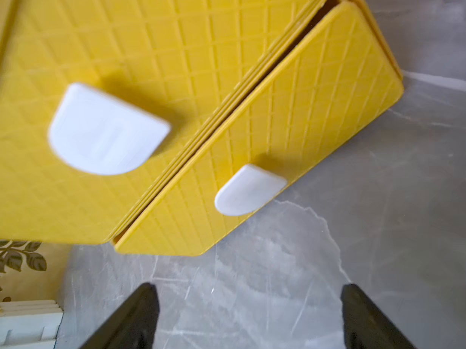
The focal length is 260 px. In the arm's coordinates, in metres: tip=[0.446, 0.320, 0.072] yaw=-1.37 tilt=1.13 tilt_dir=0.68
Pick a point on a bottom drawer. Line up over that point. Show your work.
Bottom drawer: pixel (268, 120)
Going straight down, the gripper lands at: (322, 295)
Gap right in the picture ≈ 0.016 m, ignoring height (the point only appears left of the landing spot because of the viewpoint)
Gap up in the picture ≈ 0.066 m
Picture right, in the arm's axes = (cos(yaw), sin(yaw)) = (cos(-1.37), sin(-1.37)) = (0.199, -0.980)
Picture up, in the arm's axes = (-sin(yaw), cos(yaw)) = (0.980, 0.199)
Move = gap right * picture right + gap up * picture up = 0.016 * (0.199, -0.980) + 0.066 * (0.980, 0.199) = (0.068, -0.003) m
Target = tip + move = (0.446, 0.320) + (0.068, -0.003) = (0.514, 0.317) m
Distance to move = sqrt(0.068^2 + (-0.003)^2) = 0.068 m
Lined up before the move (within 0.02 m)? 0.068 >= 0.02, so no
